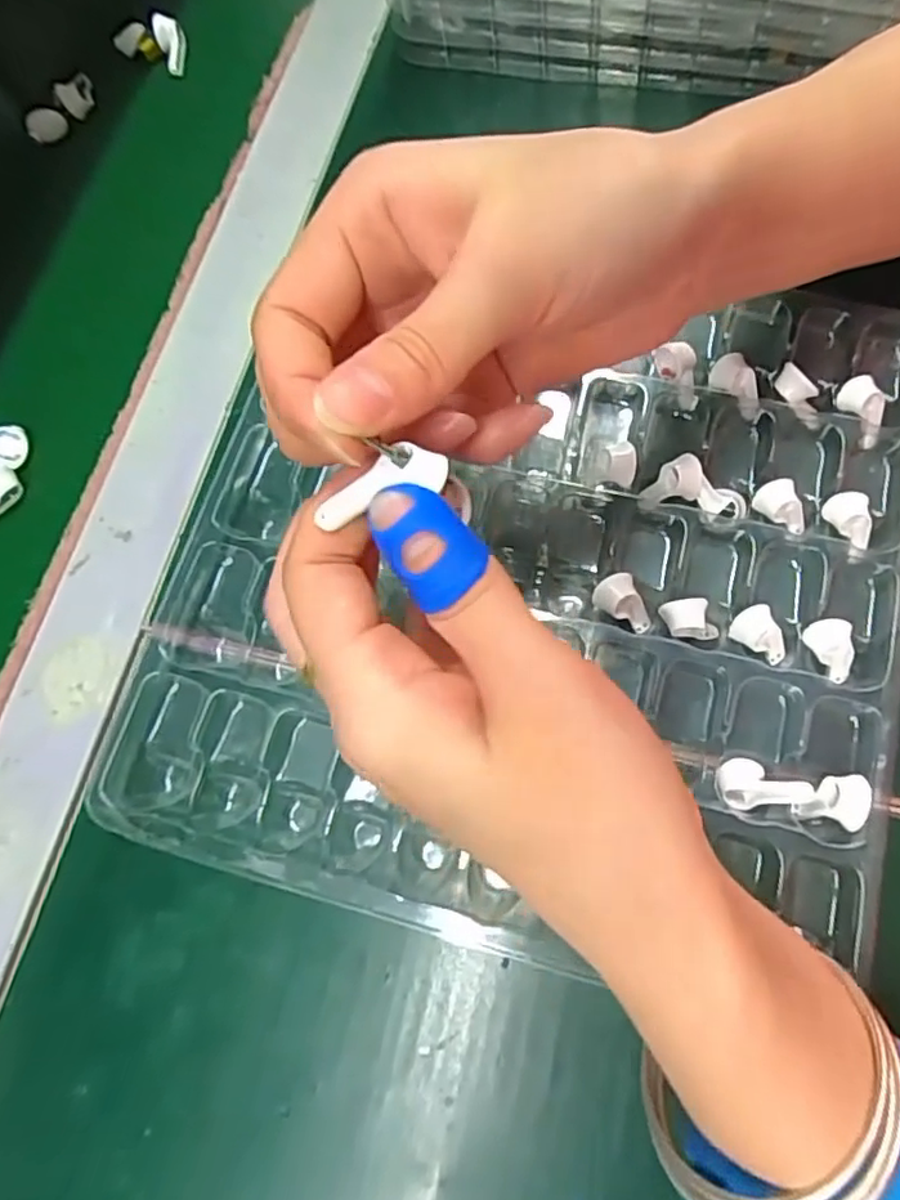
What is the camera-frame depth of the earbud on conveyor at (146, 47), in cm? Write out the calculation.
Edge pixels: (113, 37), (185, 66)
Real size across the view ≈ 4.3 cm
Size in the image = √((185 − 113)² + (66 − 37)²) = 78 px
Focal length ≈ 720 px
Distance from the camera = focal length × real size / size in the image = 720 × 4.3 / 78 = 39.7 cm
